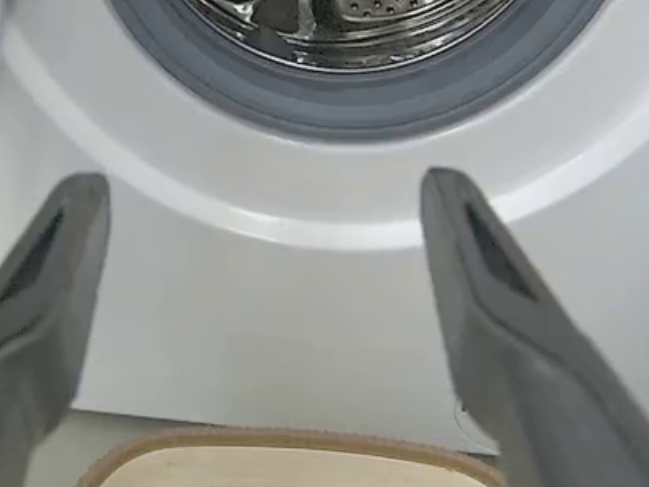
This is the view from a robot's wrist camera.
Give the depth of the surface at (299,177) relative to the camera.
I'd say 22.0 inches.

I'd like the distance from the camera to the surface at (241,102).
Its depth is about 20.9 inches.

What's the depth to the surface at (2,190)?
It's about 21.7 inches away.

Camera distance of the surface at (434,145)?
21.4 inches, roughly.

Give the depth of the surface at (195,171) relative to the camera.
22.0 inches or so.

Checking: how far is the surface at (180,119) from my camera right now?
Around 21.1 inches.

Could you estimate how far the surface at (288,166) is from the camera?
Close to 21.9 inches.

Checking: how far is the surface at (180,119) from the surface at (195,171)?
It's about 1.6 inches.

